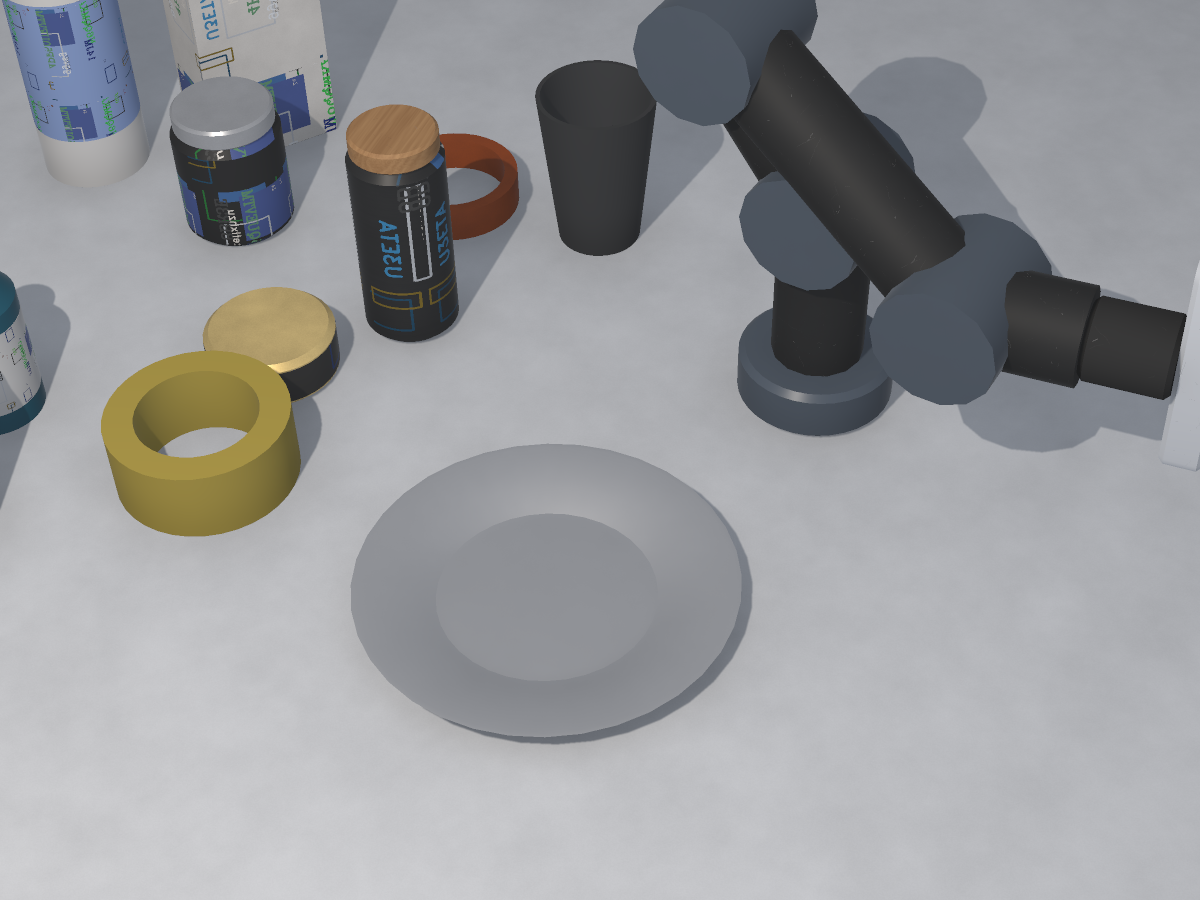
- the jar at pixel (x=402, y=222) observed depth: 1.220 m.
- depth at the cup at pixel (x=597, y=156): 1.287 m.
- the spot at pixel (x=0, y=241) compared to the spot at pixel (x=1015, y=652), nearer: The spot at pixel (x=1015, y=652).
